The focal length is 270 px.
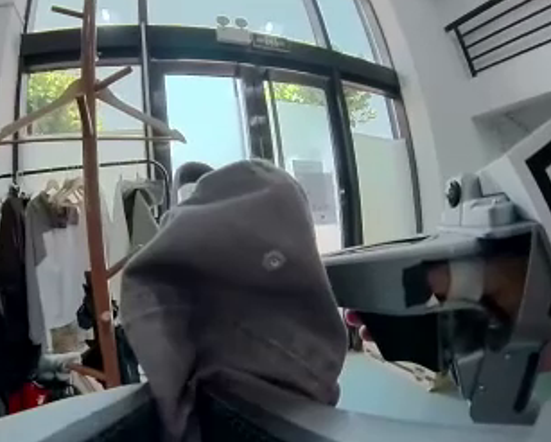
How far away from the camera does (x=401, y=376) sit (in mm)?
1856

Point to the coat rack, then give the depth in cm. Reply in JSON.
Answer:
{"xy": [92, 184], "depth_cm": 42.2}

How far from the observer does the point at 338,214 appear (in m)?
2.427

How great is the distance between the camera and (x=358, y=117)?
8.851 ft

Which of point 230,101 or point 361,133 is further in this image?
point 361,133

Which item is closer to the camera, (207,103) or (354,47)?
(207,103)

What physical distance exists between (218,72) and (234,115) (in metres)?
0.377

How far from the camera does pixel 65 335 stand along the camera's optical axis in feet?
5.583

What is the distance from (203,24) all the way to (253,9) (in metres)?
0.565

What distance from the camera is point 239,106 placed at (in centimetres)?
207.5

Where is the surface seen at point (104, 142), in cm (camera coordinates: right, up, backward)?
(-110.2, 56.9, -155.8)

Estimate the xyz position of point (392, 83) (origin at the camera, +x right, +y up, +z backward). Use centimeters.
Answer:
(132.7, 148.0, -295.1)

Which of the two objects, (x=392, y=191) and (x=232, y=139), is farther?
(x=392, y=191)

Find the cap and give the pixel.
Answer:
[227, 336]

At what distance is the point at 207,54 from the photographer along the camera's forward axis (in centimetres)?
194.9

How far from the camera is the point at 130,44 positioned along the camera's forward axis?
5.356 ft

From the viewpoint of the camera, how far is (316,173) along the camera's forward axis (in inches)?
92.73

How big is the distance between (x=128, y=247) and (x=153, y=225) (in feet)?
0.483

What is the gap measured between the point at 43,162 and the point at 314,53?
246.1 centimetres
